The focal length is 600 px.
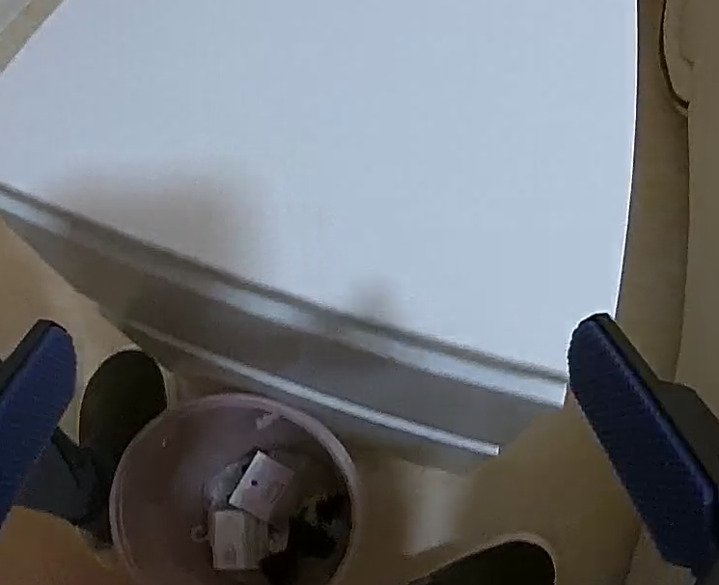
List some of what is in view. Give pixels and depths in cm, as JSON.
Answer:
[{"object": "nightstand", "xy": [318, 72], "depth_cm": 27.3}]

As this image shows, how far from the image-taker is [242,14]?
0.965 feet

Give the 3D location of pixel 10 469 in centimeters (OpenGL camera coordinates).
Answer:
(-5.5, -3.2, -8.2)

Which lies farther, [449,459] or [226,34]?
[449,459]

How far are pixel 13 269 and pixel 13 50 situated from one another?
1.735 feet

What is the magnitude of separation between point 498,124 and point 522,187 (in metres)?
0.035

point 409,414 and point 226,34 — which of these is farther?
point 409,414

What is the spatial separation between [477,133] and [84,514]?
50.2 centimetres

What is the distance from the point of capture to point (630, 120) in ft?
0.826

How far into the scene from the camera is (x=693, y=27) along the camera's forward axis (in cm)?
72.0

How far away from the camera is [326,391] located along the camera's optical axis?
1.337ft

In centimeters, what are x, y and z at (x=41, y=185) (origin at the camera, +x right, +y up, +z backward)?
(-15.4, 4.6, -25.7)

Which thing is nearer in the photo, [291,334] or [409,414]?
[291,334]

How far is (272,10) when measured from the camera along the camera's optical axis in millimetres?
294

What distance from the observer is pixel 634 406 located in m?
0.090

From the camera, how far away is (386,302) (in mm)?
226

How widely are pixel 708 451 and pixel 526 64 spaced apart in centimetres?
23.7

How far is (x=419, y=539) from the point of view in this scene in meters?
0.631
